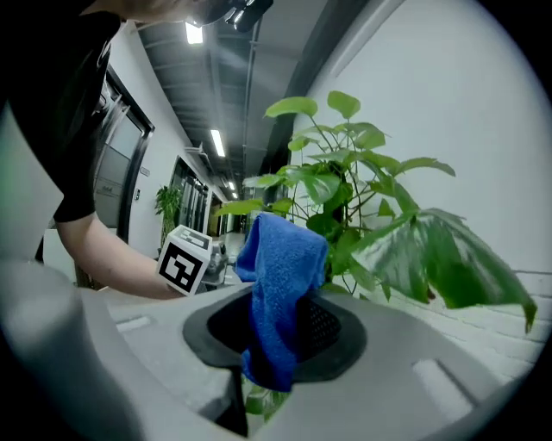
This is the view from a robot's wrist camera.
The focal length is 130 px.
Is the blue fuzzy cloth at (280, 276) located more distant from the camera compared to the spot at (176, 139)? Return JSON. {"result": false}
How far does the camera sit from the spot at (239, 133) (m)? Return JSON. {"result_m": 2.7}
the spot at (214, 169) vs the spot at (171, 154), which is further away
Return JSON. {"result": "spot at (214, 169)"}
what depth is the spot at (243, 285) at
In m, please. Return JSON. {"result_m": 0.1}
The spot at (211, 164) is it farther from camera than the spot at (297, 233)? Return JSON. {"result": true}
